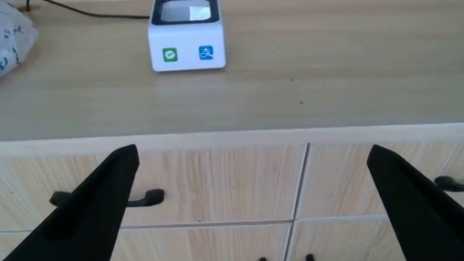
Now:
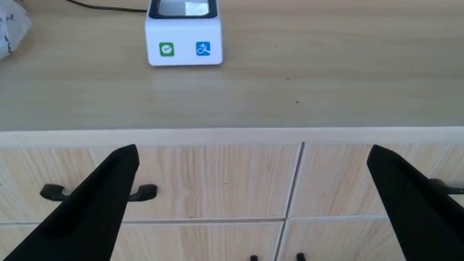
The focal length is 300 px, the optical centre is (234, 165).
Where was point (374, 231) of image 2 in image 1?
[384, 230]
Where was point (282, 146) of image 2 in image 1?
[287, 147]
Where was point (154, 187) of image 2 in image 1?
[161, 192]
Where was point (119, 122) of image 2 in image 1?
[124, 129]
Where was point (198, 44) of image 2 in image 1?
[201, 48]
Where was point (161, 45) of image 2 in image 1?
[164, 50]
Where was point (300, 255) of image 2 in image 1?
[310, 257]
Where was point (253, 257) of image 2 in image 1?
[262, 259]
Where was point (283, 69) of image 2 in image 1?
[287, 70]
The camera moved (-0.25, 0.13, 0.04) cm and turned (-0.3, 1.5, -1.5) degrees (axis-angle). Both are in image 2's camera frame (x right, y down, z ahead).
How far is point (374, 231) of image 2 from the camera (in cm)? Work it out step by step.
In image 1: (384, 230)
Lens distortion: small
With the camera's turn undone = (384, 230) rotated by (0.3, -1.5, 1.5) degrees = (372, 231)
Disparity in x = 372 − 374 = -2 px, too small to triangulate
Depth ≈ 42.3 cm
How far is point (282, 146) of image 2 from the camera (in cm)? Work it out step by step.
In image 1: (287, 147)
Lens distortion: small
With the camera's turn undone = (287, 147) rotated by (0.3, -1.5, 1.5) degrees = (279, 147)
Disparity in x = 279 − 282 = -3 px, too small to triangulate
Depth ≈ 30.6 cm
